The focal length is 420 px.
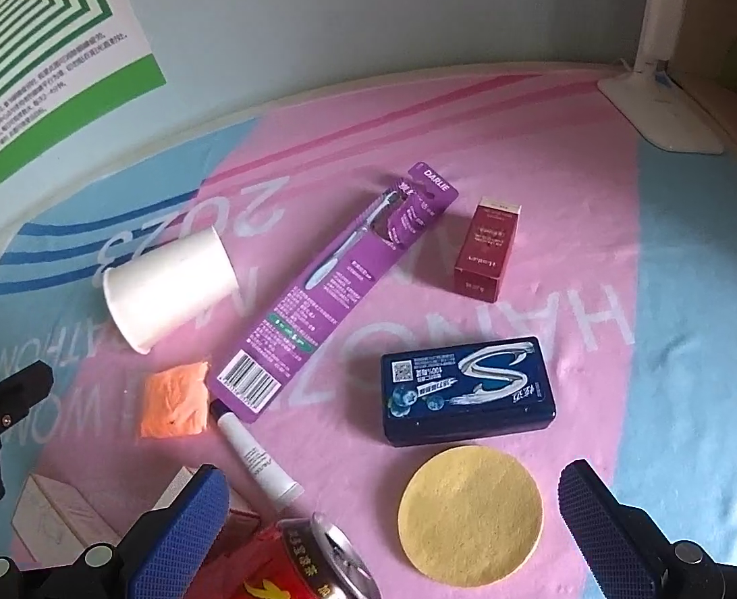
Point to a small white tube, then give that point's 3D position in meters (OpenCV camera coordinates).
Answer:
[258, 459], at (-0.065, 0.090, 0.219)

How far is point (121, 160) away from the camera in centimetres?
50.0

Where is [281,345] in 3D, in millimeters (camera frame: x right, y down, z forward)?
(-56, 28, 258)

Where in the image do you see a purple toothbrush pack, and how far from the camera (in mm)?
[333, 290], 274 mm

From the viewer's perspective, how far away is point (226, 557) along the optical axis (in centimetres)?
15.6

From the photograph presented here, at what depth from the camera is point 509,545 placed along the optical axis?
0.167 meters

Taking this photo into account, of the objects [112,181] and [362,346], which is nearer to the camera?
[362,346]

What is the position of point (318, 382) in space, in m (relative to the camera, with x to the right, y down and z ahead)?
(-0.031, 0.050, 0.250)

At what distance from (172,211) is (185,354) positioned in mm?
181

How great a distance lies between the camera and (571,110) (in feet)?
1.226

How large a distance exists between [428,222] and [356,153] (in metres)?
0.123

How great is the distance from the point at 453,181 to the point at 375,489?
0.245m

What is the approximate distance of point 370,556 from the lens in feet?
0.612

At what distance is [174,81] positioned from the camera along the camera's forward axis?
1.470ft

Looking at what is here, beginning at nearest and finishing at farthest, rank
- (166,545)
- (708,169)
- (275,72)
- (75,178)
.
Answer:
1. (166,545)
2. (708,169)
3. (275,72)
4. (75,178)

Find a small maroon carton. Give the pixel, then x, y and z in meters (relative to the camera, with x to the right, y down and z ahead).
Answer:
(484,249), at (0.071, -0.032, 0.249)

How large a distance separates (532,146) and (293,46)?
312mm

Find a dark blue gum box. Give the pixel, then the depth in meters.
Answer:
(467, 390), 0.209 meters

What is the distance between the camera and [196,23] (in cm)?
39.0

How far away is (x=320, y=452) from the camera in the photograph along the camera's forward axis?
225 millimetres

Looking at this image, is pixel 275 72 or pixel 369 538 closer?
pixel 369 538
